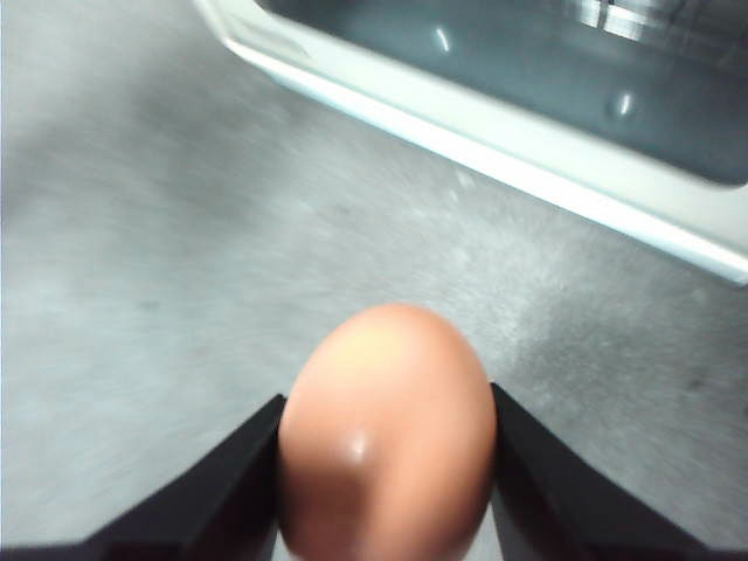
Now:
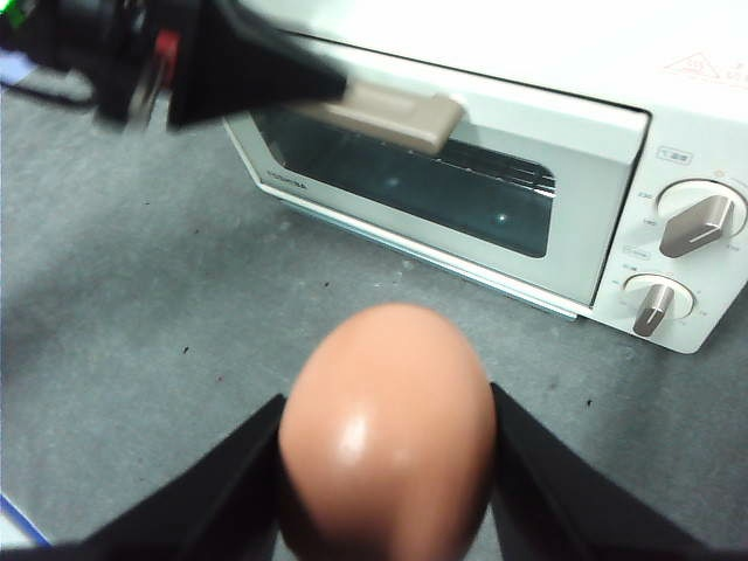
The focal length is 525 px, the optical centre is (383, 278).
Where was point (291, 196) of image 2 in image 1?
[284, 66]
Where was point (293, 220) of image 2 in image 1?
[290, 105]
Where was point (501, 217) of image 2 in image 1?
[626, 105]
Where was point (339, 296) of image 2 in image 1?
[363, 229]
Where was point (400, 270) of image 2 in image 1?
[454, 190]
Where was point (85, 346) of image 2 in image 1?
[16, 296]
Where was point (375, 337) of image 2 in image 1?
moved
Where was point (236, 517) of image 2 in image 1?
on the gripper
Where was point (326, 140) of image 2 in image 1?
out of view
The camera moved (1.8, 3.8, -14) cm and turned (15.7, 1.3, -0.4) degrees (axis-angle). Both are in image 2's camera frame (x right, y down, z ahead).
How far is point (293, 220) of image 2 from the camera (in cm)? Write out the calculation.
Match in image 1: (290, 105)
Lens distortion: small
With the camera's turn undone = (290, 105) rotated by (-15.7, -1.3, 0.4) degrees = (283, 254)
Disparity in y = 254 - 220 = 34 px
Pixels from centre = 254 - 278 = -24 px
Depth = (focal length * move down - pixels from centre * move ahead) / disparity = (525 * 3.8 - (-24) * (-14)) / 34 = (1995 - 336) / 34 = 1659 / 34 = 48.8 cm
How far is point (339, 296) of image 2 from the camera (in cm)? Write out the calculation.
Match in image 1: (363, 229)
Lens distortion: small
With the camera's turn undone = (363, 229) rotated by (-15.7, -1.3, 0.4) degrees = (351, 374)
Disparity in y = 374 - 296 = 78 px
Pixels from centre = 374 - 278 = 96 px
Depth = (focal length * move down - pixels from centre * move ahead) / disparity = (525 * 3.8 - 96 * (-14)) / 78 = (1995 - (-1344)) / 78 = 3339 / 78 = 42.8 cm
